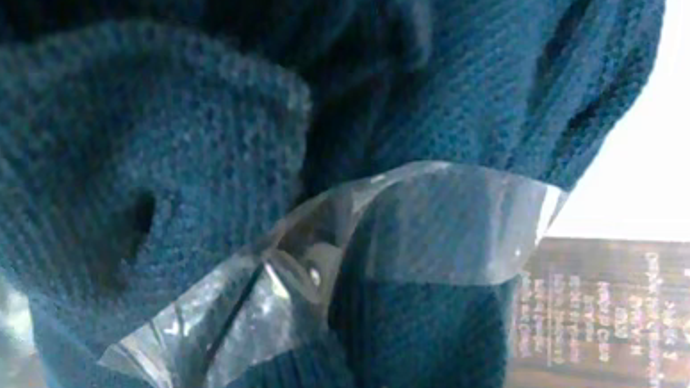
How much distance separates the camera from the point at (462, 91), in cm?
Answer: 11cm
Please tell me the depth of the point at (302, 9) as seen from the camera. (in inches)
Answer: 4in
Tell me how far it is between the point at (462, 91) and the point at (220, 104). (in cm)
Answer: 5cm
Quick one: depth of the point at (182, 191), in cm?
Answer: 8cm
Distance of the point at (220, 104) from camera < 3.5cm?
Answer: no
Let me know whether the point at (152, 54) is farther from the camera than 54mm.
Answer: yes
